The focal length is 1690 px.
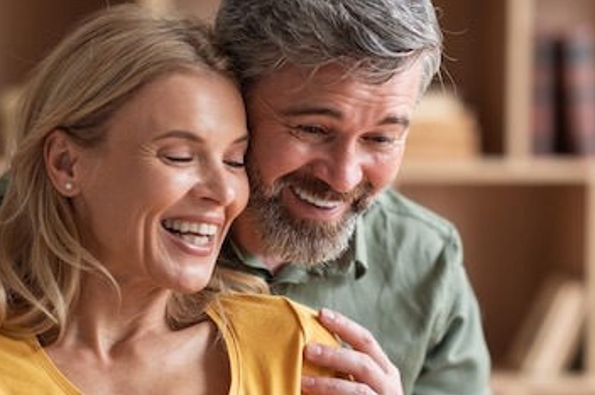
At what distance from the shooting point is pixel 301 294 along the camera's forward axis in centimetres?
216

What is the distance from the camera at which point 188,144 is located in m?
1.77

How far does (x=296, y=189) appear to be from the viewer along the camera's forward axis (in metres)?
2.02

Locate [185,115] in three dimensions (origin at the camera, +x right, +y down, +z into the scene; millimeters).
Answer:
(-117, -85, 1769)

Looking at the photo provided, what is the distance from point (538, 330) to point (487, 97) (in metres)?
0.52

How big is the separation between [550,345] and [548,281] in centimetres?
22

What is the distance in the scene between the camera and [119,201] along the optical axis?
1.77 metres

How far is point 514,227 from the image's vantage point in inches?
147

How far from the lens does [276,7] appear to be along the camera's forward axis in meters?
1.97

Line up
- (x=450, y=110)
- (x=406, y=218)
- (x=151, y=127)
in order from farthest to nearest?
(x=450, y=110), (x=406, y=218), (x=151, y=127)

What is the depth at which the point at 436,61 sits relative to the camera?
2086 millimetres

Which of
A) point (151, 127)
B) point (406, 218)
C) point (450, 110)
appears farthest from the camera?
point (450, 110)

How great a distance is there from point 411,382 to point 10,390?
66 centimetres

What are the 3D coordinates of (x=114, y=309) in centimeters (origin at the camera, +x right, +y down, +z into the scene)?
(-20, 12, 182)

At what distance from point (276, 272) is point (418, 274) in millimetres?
208

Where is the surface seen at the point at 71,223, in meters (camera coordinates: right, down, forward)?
(-0.24, 0.03, 1.82)

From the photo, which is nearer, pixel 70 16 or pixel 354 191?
pixel 354 191

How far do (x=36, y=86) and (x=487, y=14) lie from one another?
195cm

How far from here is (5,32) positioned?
11.9ft

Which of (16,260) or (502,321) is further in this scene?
(502,321)

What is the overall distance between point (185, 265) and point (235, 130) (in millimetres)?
159

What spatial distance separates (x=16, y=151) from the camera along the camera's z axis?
1853 mm

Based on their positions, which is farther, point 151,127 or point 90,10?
point 90,10
